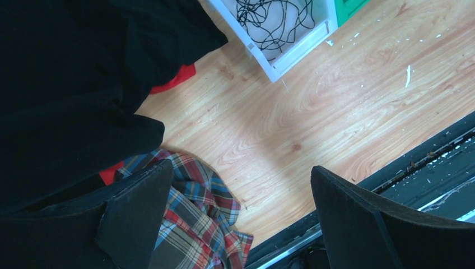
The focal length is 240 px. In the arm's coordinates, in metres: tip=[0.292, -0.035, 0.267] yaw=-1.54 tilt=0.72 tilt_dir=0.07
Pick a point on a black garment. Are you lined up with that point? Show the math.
Black garment: at (104, 44)
Spot straight below the gripper: (248, 125)
Gap right in the picture ≈ -0.214 m
Gap up in the picture ≈ 0.119 m
Picture right, in the arm's axes = (cos(yaw), sin(yaw)) = (cos(-1.54), sin(-1.54)) = (0.031, -1.000)
Picture up, in the arm's axes = (-sin(yaw), cos(yaw)) = (1.000, 0.031)
Move = gap right × picture right + gap up × picture up = -0.214 × (0.031, -1.000) + 0.119 × (1.000, 0.031) = (0.112, 0.218) m
Goal = tip + move = (0.292, -0.035) + (0.112, 0.218) = (0.404, 0.183) m
Distance to move = √(0.112² + 0.218²) = 0.245 m
Lined up (within 0.02 m)? 0.245 ≥ 0.02, so no
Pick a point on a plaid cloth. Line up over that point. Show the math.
Plaid cloth: at (200, 244)
Spot straight below the gripper: (248, 125)
Gap right in the picture ≈ -0.067 m
Gap up in the picture ≈ -0.176 m
Picture right, in the arm's axes = (cos(yaw), sin(yaw)) = (cos(-1.54), sin(-1.54)) = (0.031, -1.000)
Picture up, in the arm's axes = (-sin(yaw), cos(yaw)) = (1.000, 0.031)
Move = gap right × picture right + gap up × picture up = -0.067 × (0.031, -1.000) + (-0.176) × (1.000, 0.031) = (-0.178, 0.062) m
Goal = tip + move = (0.292, -0.035) + (-0.178, 0.062) = (0.114, 0.027) m
Distance to move = √((-0.178)² + 0.062²) = 0.188 m
Lined up before moving (within 0.02 m)? 0.188 ≥ 0.02, so no
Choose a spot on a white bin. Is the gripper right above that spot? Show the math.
White bin: at (311, 36)
Spot straight below the gripper: (248, 125)
Gap right in the picture ≈ 0.085 m
Gap up in the picture ≈ 0.128 m
Picture right, in the arm's axes = (cos(yaw), sin(yaw)) = (cos(-1.54), sin(-1.54)) = (0.031, -1.000)
Picture up, in the arm's axes = (-sin(yaw), cos(yaw)) = (1.000, 0.031)
Move = gap right × picture right + gap up × picture up = 0.085 × (0.031, -1.000) + 0.128 × (1.000, 0.031) = (0.131, -0.081) m
Goal = tip + move = (0.292, -0.035) + (0.131, -0.081) = (0.423, -0.116) m
Distance to move = √(0.131² + (-0.081)²) = 0.154 m
Lined up (within 0.02 m)? 0.154 ≥ 0.02, so no
